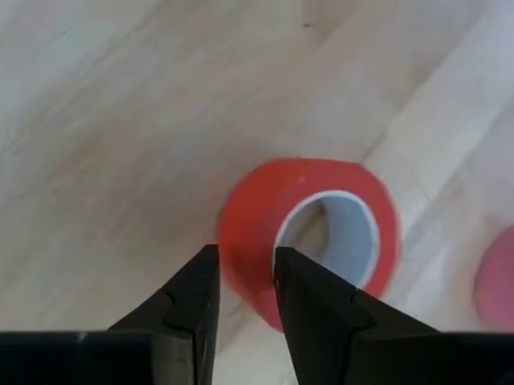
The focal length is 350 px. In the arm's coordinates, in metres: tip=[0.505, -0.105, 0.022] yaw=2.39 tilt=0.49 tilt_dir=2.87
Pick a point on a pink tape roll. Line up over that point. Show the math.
Pink tape roll: pixel (513, 293)
Where the gripper would land: (244, 256)
Offset right in the picture ≈ 0.153 m
Offset up in the picture ≈ -0.038 m
Picture right, in the arm's axes = (cos(yaw), sin(yaw)) = (cos(2.39), sin(2.39)) = (-0.731, 0.683)
Picture up, in the arm's axes = (-sin(yaw), cos(yaw)) = (-0.683, -0.731)
Move = offset right × picture right + offset up × picture up = 0.153 × (-0.731, 0.683) + (-0.038) × (-0.683, -0.731) = (-0.086, 0.132) m
New position = tip + move = (0.505, -0.105) + (-0.086, 0.132) = (0.419, 0.027) m
Length of the move = √((-0.086)² + 0.132²) = 0.158 m
Lined up before the move (within 0.02 m)? 0.158 ≥ 0.02, so no
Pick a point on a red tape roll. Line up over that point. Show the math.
Red tape roll: pixel (291, 182)
Where the gripper would land: (244, 256)
Offset right in the picture ≈ 0.015 m
Offset up in the picture ≈ 0.024 m
Picture right, in the arm's axes = (cos(yaw), sin(yaw)) = (cos(2.39), sin(2.39)) = (-0.731, 0.683)
Picture up, in the arm's axes = (-sin(yaw), cos(yaw)) = (-0.683, -0.731)
Move = offset right × picture right + offset up × picture up = 0.015 × (-0.731, 0.683) + 0.024 × (-0.683, -0.731) = (-0.027, -0.007) m
New position = tip + move = (0.505, -0.105) + (-0.027, -0.007) = (0.478, -0.112) m
Length of the move = √((-0.027)² + (-0.007)²) = 0.028 m
Lined up before the move (within 0.02 m)? 0.028 ≥ 0.02, so no
